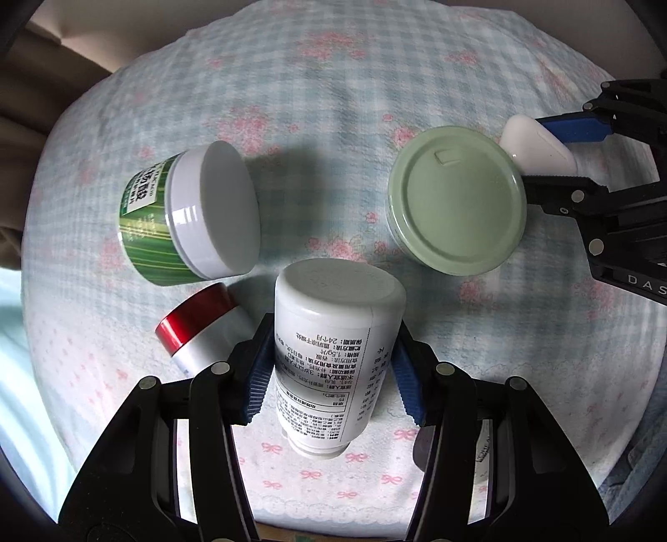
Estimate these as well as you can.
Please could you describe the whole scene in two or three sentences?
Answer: Several containers are gathered on a pale blue and white checked cloth decorated with pink flowers and bows. A black gripper at the bottom grasps a white labelled bottle between blue pads, and another black gripper on the right is next to a container with a pale green lid. Brown fabric can be seen at the left edge.
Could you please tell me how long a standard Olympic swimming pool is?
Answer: A standard Olympic swimming pool is 50 metres long.
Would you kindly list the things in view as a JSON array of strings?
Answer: ["white bottle with printed label", "green and white container", "container with a red cap", "container with a pale green lid", "small white object in the right-hand gripper", "partly hidden dark and pale object", "checked floral cloth", "black gripper at the bottom", "black gripper on the right"]
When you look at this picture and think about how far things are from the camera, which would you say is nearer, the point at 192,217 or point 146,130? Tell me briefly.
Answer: The point at 192,217 is closer.
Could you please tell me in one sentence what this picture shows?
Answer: A black gripper holds a white bottle upside down above a checked, floral cloth with several other containers on it, while a second gripper reaches in from the right.
